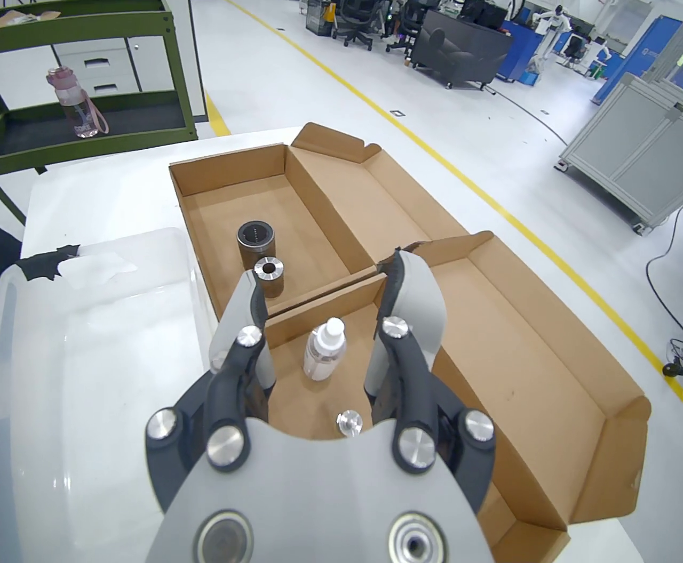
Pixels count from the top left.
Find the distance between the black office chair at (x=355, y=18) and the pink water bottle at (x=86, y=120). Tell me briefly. 3.819 m or so.
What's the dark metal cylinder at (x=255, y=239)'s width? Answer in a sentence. I'd estimate 0.047 m.
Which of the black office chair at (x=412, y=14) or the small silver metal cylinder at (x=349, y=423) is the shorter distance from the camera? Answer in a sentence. The small silver metal cylinder is in front.
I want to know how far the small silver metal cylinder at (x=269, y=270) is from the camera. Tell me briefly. About 0.354 m from the camera.
